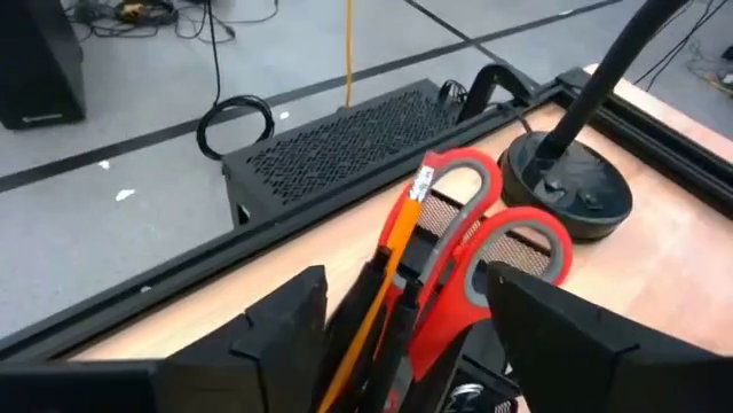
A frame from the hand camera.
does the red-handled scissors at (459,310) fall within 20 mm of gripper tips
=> No.
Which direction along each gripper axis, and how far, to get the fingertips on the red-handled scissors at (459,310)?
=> Right by 23 mm, then down by 27 mm, then forward by 21 mm.
